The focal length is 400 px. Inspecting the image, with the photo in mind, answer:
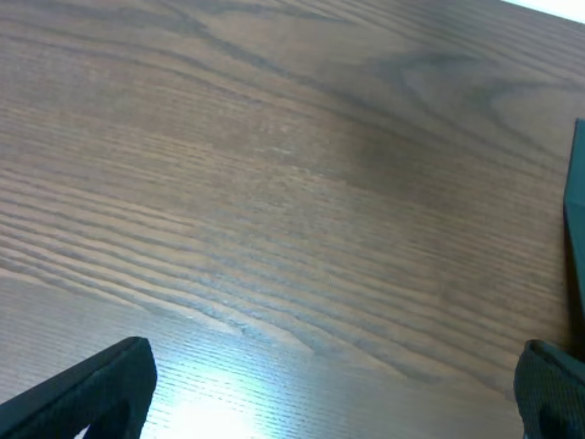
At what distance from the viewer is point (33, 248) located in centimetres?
33.6

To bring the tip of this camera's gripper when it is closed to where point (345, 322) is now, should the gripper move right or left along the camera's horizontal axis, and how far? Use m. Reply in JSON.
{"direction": "right", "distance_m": 0.035}

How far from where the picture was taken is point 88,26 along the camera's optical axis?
36.1 cm

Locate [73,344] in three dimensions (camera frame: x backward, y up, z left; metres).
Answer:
(-0.325, -0.097, 0.169)

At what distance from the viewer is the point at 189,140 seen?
34.4cm

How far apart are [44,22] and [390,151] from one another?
320 millimetres

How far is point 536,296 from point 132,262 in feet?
1.103

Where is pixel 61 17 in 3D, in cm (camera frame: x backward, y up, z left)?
(-36.3, 17.5, 19.9)

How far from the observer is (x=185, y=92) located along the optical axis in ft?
1.149

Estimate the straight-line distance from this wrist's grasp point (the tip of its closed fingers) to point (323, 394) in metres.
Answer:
0.241

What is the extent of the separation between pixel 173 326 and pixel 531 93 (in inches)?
14.59

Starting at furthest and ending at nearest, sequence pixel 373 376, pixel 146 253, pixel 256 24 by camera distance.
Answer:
pixel 256 24 > pixel 146 253 > pixel 373 376

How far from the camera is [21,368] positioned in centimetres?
32.3

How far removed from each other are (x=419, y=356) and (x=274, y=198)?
0.578 ft

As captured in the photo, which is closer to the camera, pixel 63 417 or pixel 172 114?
pixel 63 417

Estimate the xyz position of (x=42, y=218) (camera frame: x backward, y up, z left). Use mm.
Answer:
(-339, 0, 201)

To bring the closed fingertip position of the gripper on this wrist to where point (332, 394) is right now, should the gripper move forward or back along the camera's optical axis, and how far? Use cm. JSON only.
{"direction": "forward", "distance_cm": 21.7}

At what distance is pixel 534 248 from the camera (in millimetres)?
320

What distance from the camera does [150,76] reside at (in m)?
0.353

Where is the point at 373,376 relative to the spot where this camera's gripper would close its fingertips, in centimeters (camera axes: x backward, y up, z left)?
(-21.7, -9.2, -5.6)

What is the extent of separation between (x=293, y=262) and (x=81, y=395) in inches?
10.07

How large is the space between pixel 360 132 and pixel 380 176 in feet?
0.139

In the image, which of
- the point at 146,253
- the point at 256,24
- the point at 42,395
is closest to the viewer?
the point at 42,395

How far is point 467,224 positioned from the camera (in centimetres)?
32.5

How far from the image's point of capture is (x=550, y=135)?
0.333m

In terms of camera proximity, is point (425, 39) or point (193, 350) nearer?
point (193, 350)
